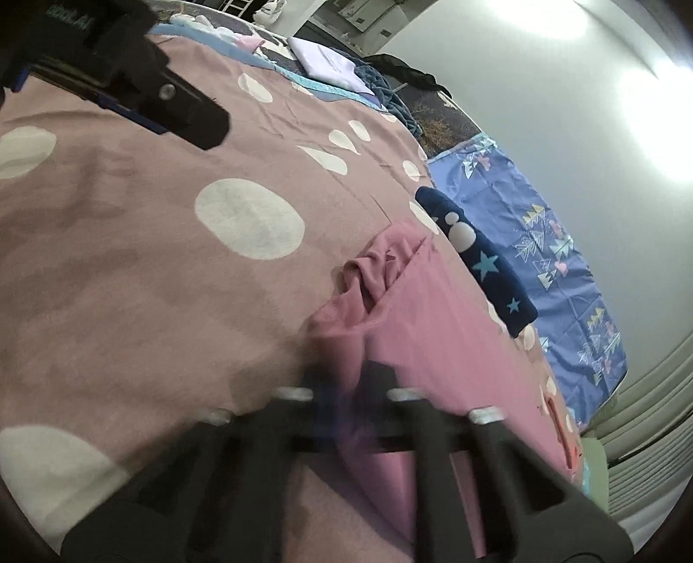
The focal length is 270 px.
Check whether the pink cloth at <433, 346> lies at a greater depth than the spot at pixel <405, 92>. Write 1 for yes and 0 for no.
0

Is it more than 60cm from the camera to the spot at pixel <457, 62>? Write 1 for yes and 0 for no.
1

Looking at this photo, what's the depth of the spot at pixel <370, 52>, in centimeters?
It's about 233.3cm away.

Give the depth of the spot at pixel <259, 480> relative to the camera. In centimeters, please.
It's 4.7cm away.

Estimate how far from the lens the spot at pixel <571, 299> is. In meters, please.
0.852m, roughly.

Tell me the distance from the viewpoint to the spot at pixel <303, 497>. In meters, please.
Depth: 0.076m.

